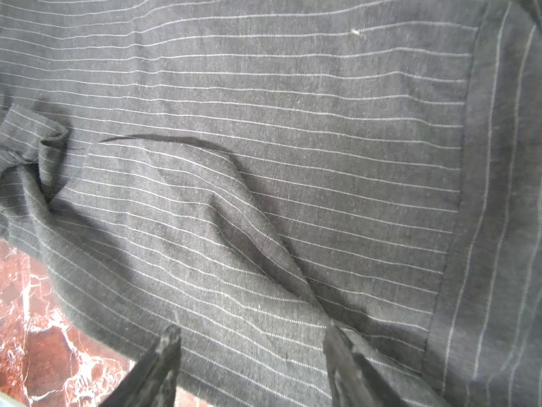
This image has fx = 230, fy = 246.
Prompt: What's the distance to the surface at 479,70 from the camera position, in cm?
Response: ~12.9cm

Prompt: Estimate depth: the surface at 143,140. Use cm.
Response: ~18.7cm

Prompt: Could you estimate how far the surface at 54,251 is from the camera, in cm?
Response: ~18.1cm

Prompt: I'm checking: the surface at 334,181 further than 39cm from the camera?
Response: No

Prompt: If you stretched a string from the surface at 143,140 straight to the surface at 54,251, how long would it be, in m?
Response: ~0.119m

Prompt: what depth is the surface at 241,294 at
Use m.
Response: ~0.150m

